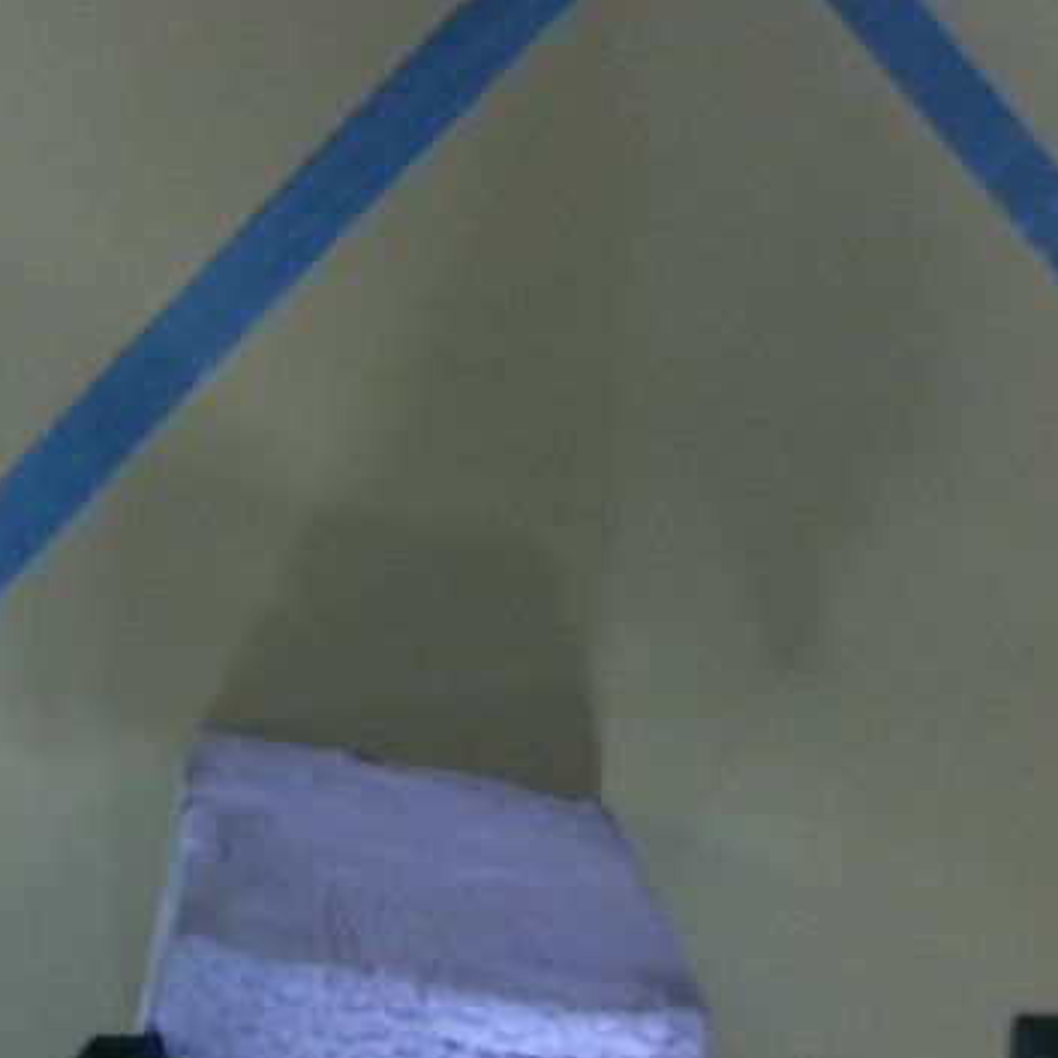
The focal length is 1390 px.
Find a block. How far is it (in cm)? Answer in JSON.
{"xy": [428, 1008], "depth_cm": 13.7}
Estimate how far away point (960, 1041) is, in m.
0.212
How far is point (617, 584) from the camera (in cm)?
19.5
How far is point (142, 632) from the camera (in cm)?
18.8
